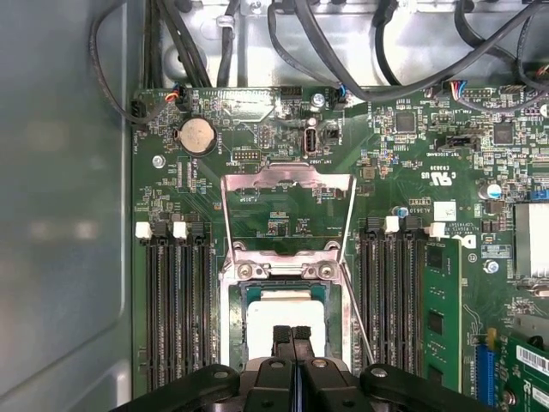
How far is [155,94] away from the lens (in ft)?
0.661

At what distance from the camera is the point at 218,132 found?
201 millimetres

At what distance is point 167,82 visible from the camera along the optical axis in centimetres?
21.8

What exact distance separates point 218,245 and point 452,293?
0.417 ft

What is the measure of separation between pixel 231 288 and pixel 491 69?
0.692 ft

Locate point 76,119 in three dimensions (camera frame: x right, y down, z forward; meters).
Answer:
(-0.087, -0.040, 0.150)

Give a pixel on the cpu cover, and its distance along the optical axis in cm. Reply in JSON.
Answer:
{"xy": [286, 178], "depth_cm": 19.8}

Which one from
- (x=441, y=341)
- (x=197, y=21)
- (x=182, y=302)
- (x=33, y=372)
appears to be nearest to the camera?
(x=33, y=372)

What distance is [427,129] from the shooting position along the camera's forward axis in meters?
0.200

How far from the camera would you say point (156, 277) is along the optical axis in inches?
7.69

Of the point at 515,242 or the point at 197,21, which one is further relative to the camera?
the point at 197,21

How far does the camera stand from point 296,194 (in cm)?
20.0

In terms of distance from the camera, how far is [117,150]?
189mm

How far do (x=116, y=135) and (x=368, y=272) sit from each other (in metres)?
0.162

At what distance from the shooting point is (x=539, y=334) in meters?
0.160

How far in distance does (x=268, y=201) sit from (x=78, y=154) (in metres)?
0.099

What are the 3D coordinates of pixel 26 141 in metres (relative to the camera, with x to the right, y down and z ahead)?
(-0.086, -0.024, 0.118)

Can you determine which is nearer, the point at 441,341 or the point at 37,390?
the point at 37,390
